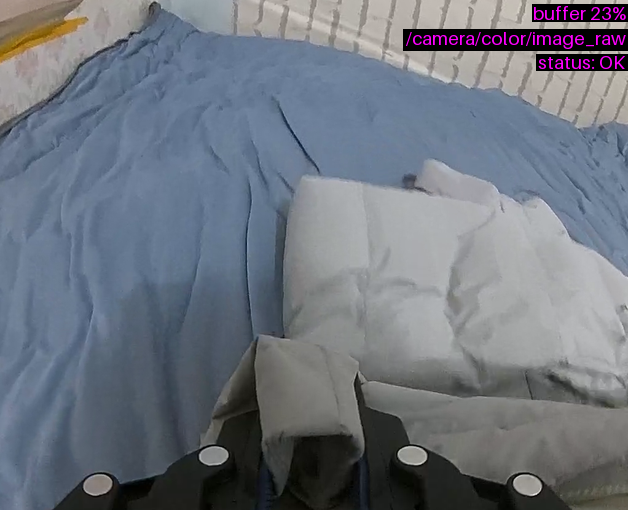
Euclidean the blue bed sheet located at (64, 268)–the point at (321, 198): 0.26 meters
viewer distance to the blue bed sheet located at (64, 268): 0.32 meters
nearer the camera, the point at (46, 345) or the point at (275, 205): the point at (46, 345)
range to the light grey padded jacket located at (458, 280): 0.29 meters
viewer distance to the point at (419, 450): 0.07 meters
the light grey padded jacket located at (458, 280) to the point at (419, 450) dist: 0.23 meters
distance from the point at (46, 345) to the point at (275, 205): 0.29 meters
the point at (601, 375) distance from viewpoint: 0.25 meters
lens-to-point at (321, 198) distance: 0.33 meters
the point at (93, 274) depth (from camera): 0.32 meters
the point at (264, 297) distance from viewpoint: 0.34 meters
